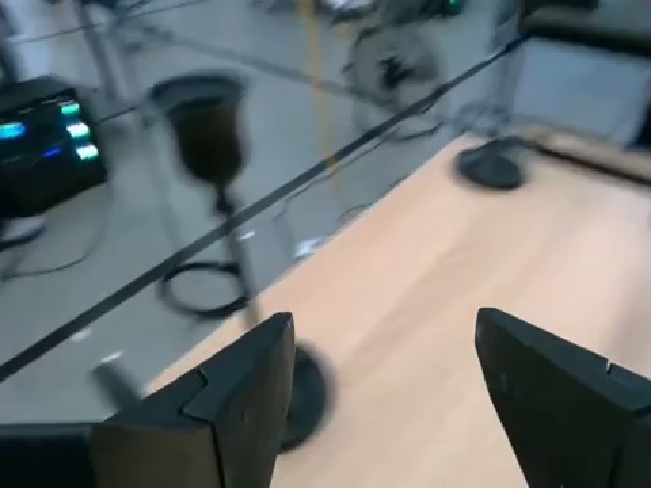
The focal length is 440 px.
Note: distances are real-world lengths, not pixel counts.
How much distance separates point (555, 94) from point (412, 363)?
2.975 meters

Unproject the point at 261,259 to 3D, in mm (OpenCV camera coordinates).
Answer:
(-249, 61, 1716)

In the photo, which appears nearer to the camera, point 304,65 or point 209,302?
point 209,302

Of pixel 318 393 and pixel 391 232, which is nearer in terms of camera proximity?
pixel 318 393

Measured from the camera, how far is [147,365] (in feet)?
4.506

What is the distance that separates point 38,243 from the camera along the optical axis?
183.5 cm

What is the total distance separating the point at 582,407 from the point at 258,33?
4.298 metres

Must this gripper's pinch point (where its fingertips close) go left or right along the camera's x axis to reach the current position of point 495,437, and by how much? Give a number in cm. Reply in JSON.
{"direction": "right", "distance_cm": 7.4}

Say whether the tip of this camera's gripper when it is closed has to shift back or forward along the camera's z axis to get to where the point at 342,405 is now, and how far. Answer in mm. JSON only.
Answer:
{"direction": "forward", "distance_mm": 128}

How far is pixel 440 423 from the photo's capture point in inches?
8.96

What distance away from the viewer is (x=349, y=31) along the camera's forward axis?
3.889m

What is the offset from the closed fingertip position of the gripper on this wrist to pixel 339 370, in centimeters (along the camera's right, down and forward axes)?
(-0.6, 5.3, 14.5)

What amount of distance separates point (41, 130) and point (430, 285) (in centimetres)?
210.5

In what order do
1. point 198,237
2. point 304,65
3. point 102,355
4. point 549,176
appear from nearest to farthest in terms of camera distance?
point 549,176 → point 102,355 → point 198,237 → point 304,65

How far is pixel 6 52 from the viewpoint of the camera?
2022 millimetres

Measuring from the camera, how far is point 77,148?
2.036m

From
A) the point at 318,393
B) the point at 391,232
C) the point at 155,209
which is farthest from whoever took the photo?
the point at 155,209

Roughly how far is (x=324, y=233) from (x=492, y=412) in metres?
1.598

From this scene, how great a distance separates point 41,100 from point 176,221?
73.8 centimetres

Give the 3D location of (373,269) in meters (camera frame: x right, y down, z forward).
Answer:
(0.035, 0.018, 0.317)

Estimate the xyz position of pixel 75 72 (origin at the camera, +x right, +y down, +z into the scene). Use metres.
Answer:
(-1.647, -1.130, 2.937)

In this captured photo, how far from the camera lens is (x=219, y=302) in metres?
1.523

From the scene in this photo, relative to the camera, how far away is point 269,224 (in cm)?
187.9

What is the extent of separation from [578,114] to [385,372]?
276.2 centimetres

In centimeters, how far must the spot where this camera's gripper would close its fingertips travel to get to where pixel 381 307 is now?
18.4

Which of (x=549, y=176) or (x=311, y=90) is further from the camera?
(x=311, y=90)

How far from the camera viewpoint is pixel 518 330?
0.291 ft
